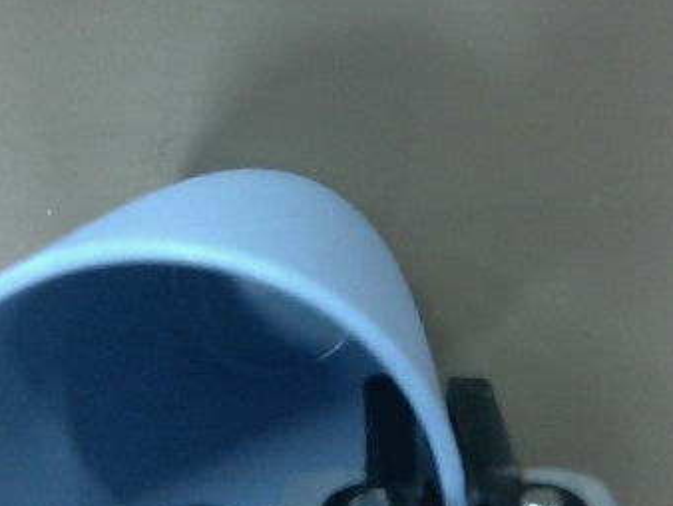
is it lined up with the cup within 3 cm or not
Answer: no
